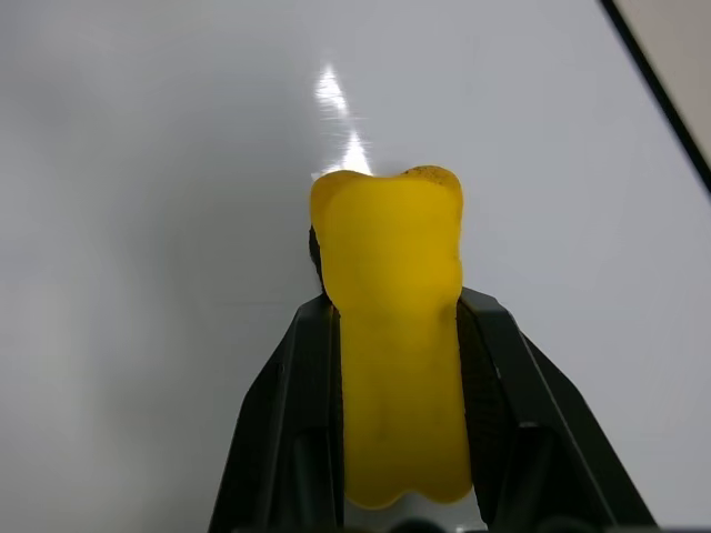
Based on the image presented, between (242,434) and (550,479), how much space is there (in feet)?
0.145

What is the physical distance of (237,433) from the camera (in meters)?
0.063

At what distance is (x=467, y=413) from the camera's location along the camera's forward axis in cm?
7.8

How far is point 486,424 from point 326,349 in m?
0.029

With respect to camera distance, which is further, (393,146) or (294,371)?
(393,146)

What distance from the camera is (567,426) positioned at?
2.40 inches

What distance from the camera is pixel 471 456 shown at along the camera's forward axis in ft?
0.252

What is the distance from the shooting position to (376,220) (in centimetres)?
8.6

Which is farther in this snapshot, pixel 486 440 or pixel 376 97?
pixel 376 97

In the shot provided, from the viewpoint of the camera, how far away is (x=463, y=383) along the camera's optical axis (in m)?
0.081

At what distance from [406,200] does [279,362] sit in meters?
0.040

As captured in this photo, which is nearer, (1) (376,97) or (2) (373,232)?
(2) (373,232)

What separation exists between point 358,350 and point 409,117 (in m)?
0.074

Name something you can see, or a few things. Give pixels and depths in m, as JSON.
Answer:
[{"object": "eraser", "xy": [394, 334], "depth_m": 0.081}]

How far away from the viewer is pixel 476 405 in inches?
2.91

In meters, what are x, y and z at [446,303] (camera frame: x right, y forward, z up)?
(0.019, 0.084, -0.007)

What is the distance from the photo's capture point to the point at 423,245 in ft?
0.280

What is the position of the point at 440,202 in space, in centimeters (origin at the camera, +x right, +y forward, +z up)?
(1.9, 9.0, 1.3)
